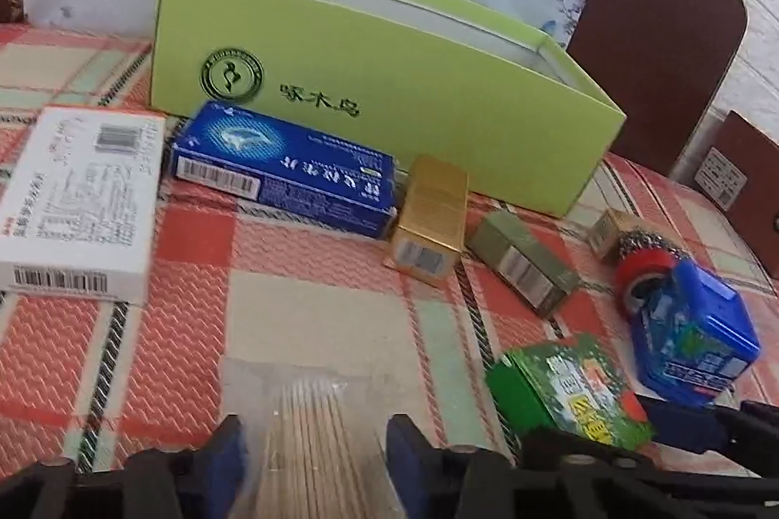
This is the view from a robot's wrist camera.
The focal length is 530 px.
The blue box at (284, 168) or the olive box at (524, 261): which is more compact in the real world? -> olive box
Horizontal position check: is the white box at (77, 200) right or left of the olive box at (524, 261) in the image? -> left
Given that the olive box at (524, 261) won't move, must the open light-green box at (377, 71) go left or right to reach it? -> right
